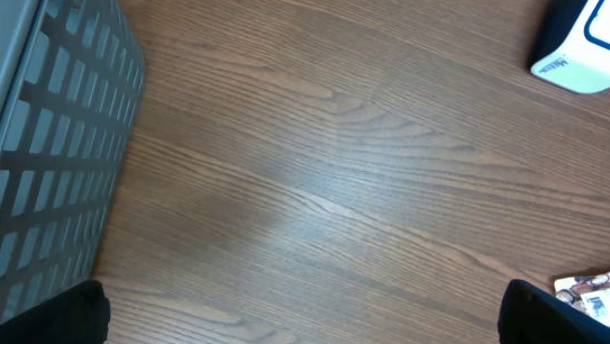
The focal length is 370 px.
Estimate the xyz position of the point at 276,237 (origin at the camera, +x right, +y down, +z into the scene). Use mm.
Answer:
(-33, 76, 423)

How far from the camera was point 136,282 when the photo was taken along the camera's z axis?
0.40 meters

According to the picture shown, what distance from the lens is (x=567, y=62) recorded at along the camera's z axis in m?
0.42

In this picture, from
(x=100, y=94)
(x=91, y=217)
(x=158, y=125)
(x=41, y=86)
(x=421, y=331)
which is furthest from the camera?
(x=421, y=331)

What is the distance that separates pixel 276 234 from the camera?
1.388 ft

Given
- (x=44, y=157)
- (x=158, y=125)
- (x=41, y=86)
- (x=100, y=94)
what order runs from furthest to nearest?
(x=158, y=125) > (x=100, y=94) > (x=44, y=157) > (x=41, y=86)

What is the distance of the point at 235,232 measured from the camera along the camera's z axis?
418 mm

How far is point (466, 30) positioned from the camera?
0.46 m

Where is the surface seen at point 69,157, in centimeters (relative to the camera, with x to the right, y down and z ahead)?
(-16.2, -1.0, 24.1)

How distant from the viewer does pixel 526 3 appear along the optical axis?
470mm

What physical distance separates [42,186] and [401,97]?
37.5cm

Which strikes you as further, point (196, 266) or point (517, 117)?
point (517, 117)

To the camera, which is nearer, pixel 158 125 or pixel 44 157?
pixel 44 157

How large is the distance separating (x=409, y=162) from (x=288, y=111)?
0.516ft

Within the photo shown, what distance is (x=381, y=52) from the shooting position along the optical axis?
44.6 centimetres

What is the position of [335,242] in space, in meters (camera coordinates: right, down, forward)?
(0.035, 0.083, 0.431)

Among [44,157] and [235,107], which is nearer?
[44,157]

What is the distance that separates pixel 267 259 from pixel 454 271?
0.739ft

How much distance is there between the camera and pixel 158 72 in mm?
413

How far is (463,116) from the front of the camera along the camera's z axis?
45.5cm

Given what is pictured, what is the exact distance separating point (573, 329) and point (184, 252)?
39.4 cm

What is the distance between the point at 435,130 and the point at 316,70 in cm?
16.2

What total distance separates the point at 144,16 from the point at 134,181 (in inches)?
7.57
